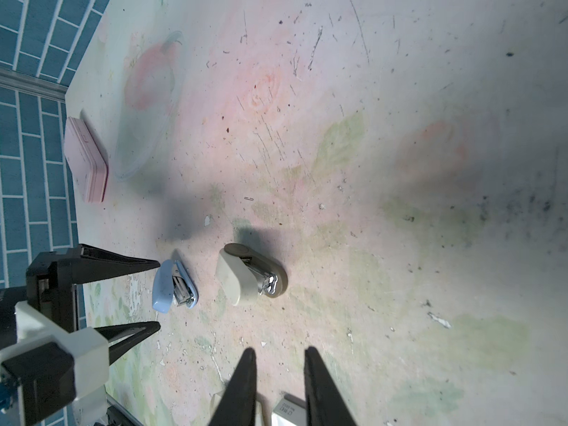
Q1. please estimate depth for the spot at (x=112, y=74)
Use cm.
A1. Roughly 43.3 centimeters

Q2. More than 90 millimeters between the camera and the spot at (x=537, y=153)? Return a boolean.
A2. True

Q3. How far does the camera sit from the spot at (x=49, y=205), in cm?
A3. Roughly 61.5 centimeters

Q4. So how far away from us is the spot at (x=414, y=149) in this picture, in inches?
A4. Roughly 5.8 inches

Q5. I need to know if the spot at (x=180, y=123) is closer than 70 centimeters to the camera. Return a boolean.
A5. True

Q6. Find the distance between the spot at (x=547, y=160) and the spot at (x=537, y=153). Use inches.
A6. Roughly 0.2 inches

